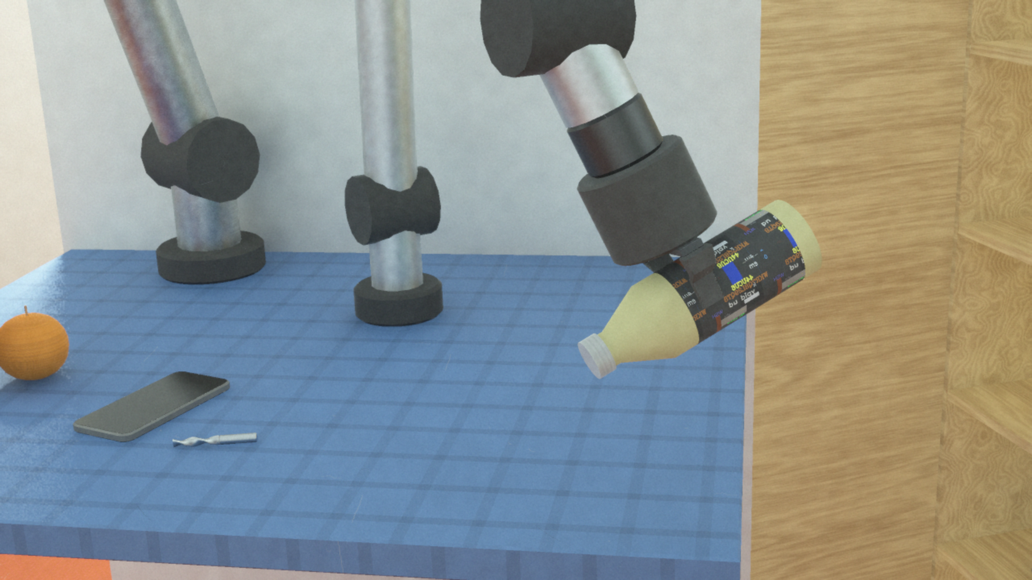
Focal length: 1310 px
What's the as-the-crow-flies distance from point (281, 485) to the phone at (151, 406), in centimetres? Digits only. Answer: 21
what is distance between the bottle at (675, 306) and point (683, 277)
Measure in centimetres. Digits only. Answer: 2
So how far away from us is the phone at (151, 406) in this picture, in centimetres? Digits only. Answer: 120
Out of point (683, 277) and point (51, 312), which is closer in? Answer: point (683, 277)
